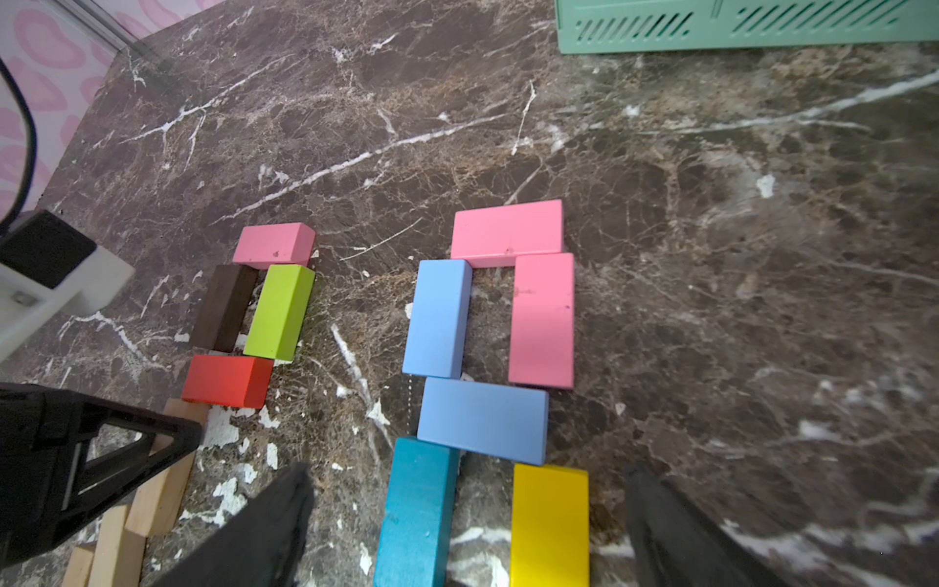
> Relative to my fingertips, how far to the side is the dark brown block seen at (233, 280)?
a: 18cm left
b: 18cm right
a
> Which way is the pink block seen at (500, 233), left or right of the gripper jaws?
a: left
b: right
b
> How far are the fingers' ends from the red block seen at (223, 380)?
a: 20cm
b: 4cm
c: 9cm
a
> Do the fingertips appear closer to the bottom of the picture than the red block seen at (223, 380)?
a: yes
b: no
a
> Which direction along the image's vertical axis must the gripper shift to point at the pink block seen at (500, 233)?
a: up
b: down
a
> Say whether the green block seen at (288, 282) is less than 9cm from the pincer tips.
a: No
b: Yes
a
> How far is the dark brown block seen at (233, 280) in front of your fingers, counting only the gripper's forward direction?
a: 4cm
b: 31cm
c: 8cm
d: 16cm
d
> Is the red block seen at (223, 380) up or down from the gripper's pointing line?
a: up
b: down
b
